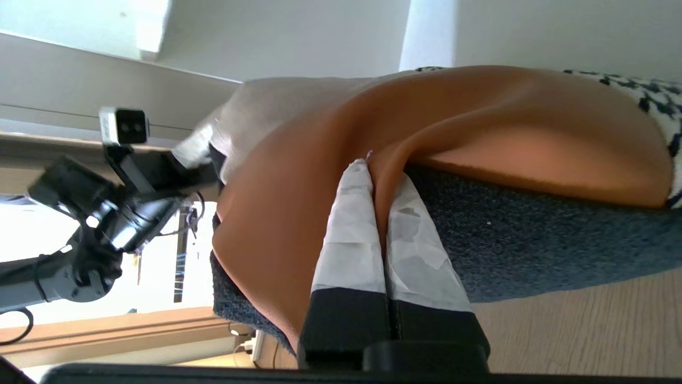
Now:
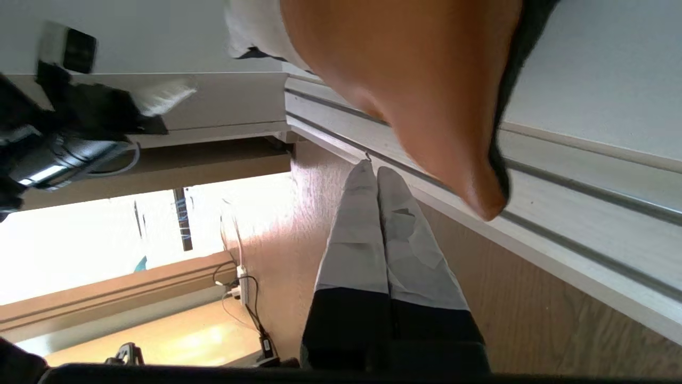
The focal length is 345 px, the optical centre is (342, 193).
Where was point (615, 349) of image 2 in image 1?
out of view
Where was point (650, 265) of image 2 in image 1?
out of view
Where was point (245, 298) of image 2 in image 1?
[257, 354]
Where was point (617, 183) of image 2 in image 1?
out of view
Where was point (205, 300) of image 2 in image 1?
[214, 351]
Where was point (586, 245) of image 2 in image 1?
out of view
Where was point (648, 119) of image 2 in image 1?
out of view
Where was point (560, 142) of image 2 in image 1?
out of view
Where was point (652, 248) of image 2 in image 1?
out of view
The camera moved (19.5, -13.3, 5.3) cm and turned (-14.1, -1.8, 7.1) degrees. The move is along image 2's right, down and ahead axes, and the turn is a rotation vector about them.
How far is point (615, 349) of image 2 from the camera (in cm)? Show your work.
In image 1: out of view, so can't triangulate
Estimated depth ≈ 28.0 cm
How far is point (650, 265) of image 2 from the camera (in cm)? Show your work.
In image 1: out of view, so can't triangulate
Estimated depth ≈ 19.0 cm
